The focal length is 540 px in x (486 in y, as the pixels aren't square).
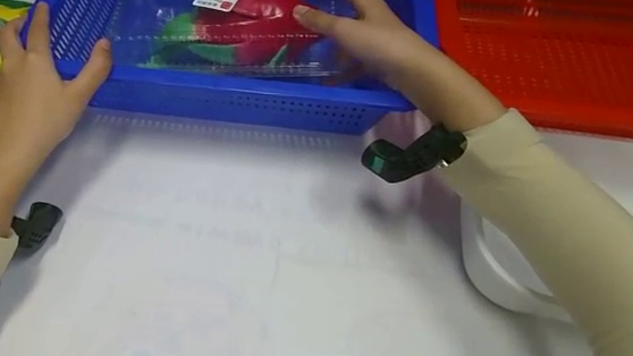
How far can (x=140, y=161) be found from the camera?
48.0 cm

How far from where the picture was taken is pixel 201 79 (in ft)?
1.618

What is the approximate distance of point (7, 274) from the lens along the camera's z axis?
409mm

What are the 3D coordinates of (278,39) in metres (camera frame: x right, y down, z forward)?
(-0.033, -0.138, 0.476)

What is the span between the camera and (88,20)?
1.629 feet

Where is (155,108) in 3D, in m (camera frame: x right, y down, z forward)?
(-0.157, -0.076, 0.514)

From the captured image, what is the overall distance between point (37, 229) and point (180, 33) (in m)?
0.231

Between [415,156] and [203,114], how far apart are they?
22.2 centimetres

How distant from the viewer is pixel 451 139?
38.4 centimetres

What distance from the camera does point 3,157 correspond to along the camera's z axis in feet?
1.140

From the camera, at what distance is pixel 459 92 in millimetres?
374

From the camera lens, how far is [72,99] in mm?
378

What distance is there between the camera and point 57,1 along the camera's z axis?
43.9cm

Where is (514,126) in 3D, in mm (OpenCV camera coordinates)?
(121, -37, 358)
